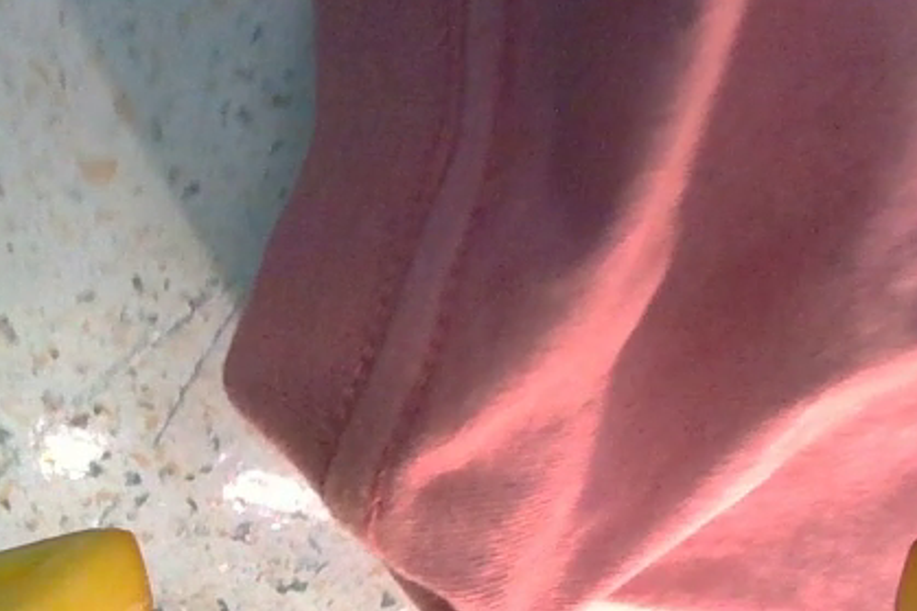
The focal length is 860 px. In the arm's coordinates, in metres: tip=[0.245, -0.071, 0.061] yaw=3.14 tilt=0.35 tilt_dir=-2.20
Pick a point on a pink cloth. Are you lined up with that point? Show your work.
Pink cloth: pixel (738, 241)
Where the gripper would land: (458, 421)
Offset right in the image ≈ 0.040 m
Offset up in the image ≈ 0.031 m
Image right, in the arm's axes = (cos(yaw), sin(yaw)) = (cos(3.14), sin(3.14)) = (-1.000, 0.002)
Image up, in the arm's axes = (-sin(yaw), cos(yaw)) = (-0.002, -1.000)
Move = offset right · image right + offset up · image up = 0.040 · (-1.000, 0.002) + 0.031 · (-0.002, -1.000) = (-0.040, -0.031) m
New position = tip + move = (0.245, -0.071) + (-0.040, -0.031) = (0.205, -0.102) m
Distance to move = √((-0.040)² + (-0.031)²) = 0.051 m
Lined up (within 0.02 m)? 0.051 ≥ 0.02, so no
